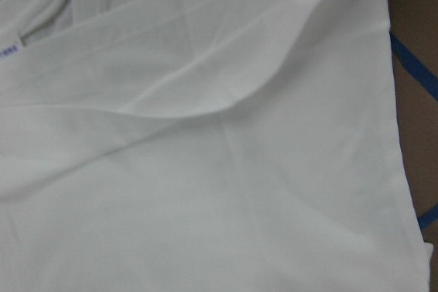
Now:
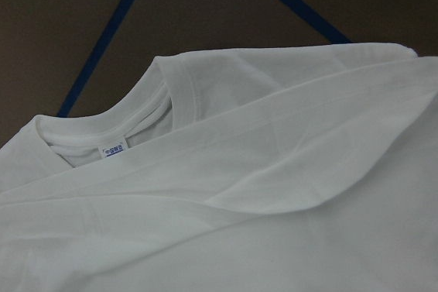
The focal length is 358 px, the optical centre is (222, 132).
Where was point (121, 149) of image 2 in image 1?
[15, 50]
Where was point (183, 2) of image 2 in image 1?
out of view
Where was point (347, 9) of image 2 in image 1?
out of view
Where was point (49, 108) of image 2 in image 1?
out of view
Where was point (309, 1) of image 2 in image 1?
out of view
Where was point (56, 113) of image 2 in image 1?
out of view
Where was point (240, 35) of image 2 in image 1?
out of view
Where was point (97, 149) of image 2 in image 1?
out of view
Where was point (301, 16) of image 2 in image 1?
out of view
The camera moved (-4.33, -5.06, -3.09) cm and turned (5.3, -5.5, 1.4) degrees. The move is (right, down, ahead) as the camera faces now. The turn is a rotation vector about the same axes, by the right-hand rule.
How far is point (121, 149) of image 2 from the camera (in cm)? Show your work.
Same point in image 1: (15, 50)
Lens distortion: small
Corrected for the turn = (15, 50) rotated by (-5.3, 5.5, -1.4) degrees = (60, 92)
Parallax in x = 60 - 121 = -61 px
Pixels from centre = 60 - 222 = -162 px
Depth = (focal length * move right - pixels from centre * move ahead) / parallax = (358 * (-4.33) - (-162) * (-3.09)) / (-61) = (-1550.14 - 500.58) / (-61) = -2050.72 / (-61) = 33.6 cm
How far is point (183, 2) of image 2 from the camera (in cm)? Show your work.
Same point in image 1: out of view, so can't triangulate
Depth by eye ~ 29.3 cm
